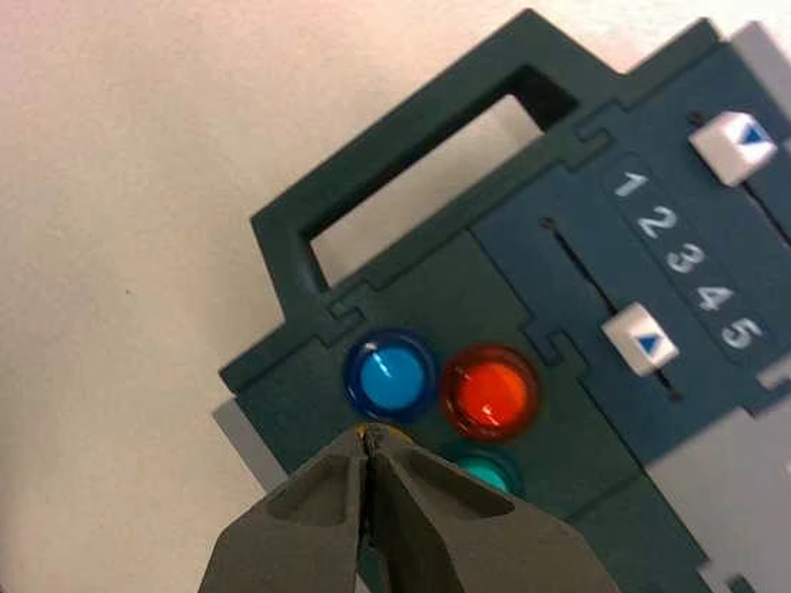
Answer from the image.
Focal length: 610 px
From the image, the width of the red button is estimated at 0.030 metres.
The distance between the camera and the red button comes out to 0.193 metres.
